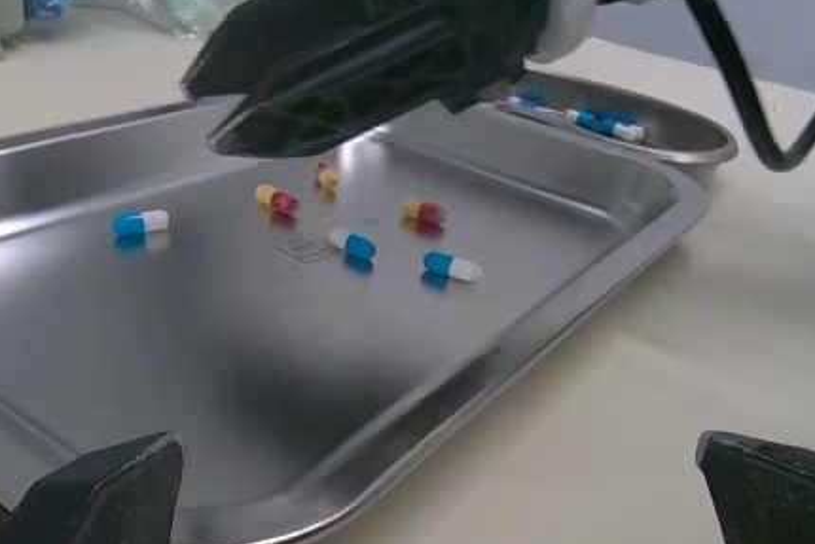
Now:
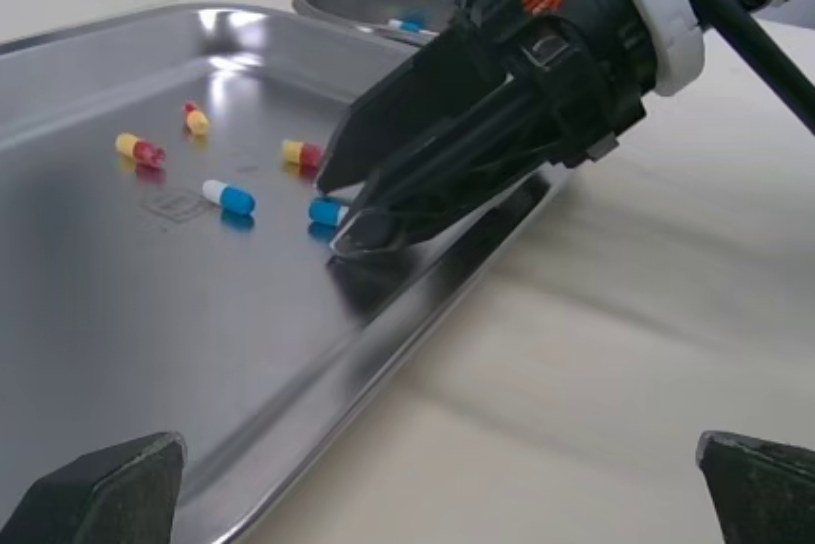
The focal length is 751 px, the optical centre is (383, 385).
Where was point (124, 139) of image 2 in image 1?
[263, 189]
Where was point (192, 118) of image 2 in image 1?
[324, 175]
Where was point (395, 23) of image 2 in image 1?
[517, 97]
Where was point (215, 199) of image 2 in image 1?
[340, 245]
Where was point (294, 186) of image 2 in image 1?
[412, 238]
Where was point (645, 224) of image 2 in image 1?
[754, 289]
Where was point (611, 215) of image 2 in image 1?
[719, 278]
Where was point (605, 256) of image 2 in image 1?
[710, 316]
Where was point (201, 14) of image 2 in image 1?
hidden
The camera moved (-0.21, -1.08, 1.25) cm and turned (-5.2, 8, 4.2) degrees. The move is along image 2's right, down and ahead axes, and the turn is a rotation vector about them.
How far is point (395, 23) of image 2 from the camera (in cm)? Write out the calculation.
In image 1: (517, 97)
Lens distortion: small
With the camera's turn undone = (517, 97) rotated by (5.2, -8, -4.2) degrees = (390, 15)
Shift in y = 15 - 23 = -8 px, too small to triangulate
Depth by eye: about 43.5 cm
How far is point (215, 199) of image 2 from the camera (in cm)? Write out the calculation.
In image 1: (340, 245)
Lens distortion: small
With the camera's turn undone = (340, 245) rotated by (5.2, -8, -4.2) degrees = (218, 177)
Shift in y = 177 - 199 = -22 px
Pixels from centre = 177 - 385 = -208 px
Depth = (focal length * move down - pixels from centre * move ahead) / shift = (751 * (-1.08) - (-208) * 1.25) / (-22) = (-811.08 - (-260)) / (-22) = -551.08 / (-22) = 25.0 cm
